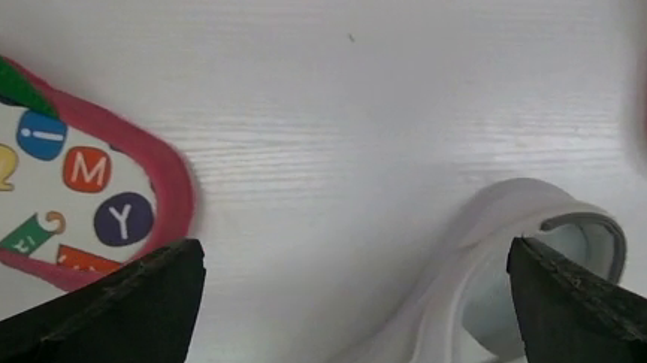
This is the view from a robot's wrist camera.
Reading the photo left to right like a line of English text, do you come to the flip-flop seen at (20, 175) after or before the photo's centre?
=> before
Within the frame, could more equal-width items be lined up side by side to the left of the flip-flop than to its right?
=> no
